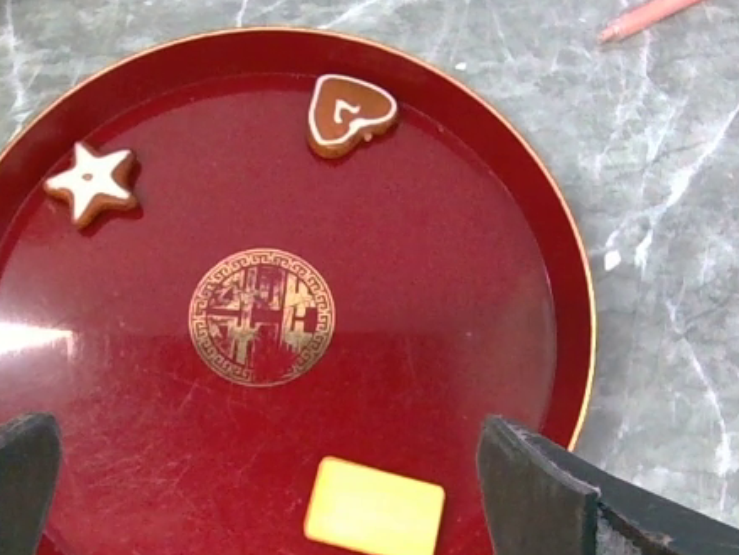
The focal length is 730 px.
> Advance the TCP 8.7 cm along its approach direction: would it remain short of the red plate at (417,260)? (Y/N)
Y.
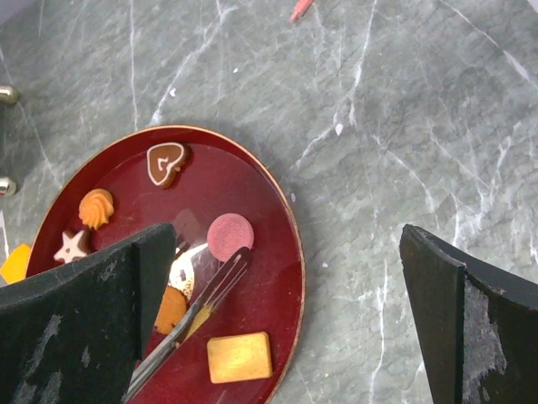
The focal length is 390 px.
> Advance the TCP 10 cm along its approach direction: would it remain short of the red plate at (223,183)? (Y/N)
Y.
